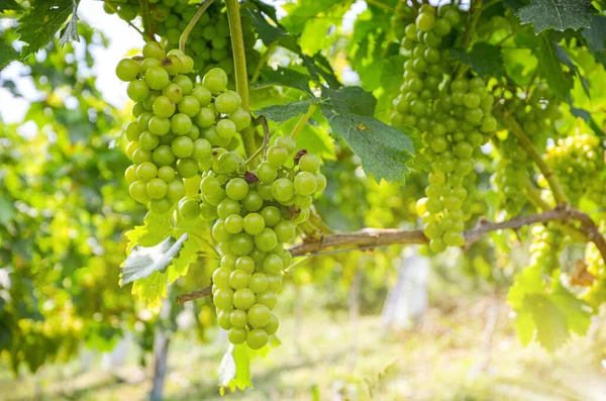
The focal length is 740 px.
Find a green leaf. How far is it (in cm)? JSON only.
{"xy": [374, 144], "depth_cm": 57.0}
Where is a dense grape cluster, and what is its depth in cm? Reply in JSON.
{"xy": [442, 121], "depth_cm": 70.1}
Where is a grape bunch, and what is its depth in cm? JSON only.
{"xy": [258, 235], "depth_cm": 52.2}
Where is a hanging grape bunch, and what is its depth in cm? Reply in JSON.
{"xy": [216, 182], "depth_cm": 52.8}
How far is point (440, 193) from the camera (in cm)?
73.3
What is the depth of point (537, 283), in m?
0.910
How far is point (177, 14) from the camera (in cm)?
65.5
